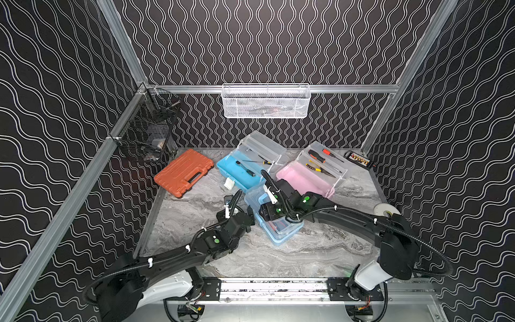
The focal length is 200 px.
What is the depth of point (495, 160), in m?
0.548
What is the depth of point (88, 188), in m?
0.599
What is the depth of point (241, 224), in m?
0.606
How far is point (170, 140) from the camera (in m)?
1.188
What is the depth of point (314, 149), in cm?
105.0
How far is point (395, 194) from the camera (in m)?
0.978
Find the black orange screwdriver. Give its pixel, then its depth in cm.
(315, 155), 102.3 cm
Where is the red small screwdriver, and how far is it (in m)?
(327, 152), 1.047 m
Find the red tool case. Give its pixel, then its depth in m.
(176, 178), 1.027 m
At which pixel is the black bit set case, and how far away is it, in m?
(361, 160), 1.148 m
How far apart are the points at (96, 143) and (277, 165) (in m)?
0.745
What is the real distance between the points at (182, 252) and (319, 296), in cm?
55.0
